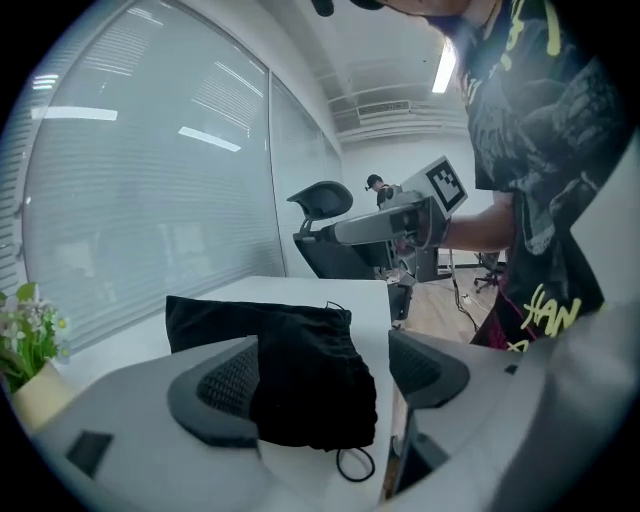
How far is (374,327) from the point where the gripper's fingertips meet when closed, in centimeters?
17.2

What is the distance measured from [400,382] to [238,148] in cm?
96.1

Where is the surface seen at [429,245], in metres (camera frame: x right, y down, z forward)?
(0.124, -0.014, 0.154)

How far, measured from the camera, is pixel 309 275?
1.272 metres

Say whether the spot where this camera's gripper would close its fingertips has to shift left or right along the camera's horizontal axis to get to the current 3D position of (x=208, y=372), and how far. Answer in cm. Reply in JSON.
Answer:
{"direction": "left", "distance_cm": 4.9}

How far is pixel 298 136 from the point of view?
116.5cm

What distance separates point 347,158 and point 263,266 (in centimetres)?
289.1

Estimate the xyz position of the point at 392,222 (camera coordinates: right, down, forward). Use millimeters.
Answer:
(71, -36, 144)

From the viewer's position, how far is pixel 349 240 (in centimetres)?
14.2

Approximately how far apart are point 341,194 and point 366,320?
0.484m

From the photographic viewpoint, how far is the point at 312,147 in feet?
4.747

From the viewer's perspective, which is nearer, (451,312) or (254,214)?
(254,214)

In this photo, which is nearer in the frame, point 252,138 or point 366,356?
point 366,356

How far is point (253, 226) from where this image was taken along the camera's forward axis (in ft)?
2.448

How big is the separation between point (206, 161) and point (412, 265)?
78.6 centimetres

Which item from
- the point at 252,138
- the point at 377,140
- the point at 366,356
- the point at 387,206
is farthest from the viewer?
the point at 377,140

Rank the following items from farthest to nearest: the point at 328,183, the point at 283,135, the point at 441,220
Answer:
the point at 283,135 → the point at 328,183 → the point at 441,220

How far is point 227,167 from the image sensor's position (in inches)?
22.58

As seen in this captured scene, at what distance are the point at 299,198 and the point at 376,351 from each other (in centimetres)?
63.4

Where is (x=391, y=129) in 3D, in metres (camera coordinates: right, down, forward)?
(1.221, -2.288, 2.059)

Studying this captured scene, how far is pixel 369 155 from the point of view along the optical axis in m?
2.529

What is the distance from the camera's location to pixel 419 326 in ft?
3.754

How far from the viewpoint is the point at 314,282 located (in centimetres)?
52.0

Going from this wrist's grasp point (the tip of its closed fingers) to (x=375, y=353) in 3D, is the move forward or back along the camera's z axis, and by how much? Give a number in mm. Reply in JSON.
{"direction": "forward", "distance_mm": 78}

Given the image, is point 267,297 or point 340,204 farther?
point 340,204

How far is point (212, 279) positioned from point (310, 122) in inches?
75.22

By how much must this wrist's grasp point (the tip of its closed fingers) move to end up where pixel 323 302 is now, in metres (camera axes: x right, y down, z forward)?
(-0.006, 0.057, 0.251)
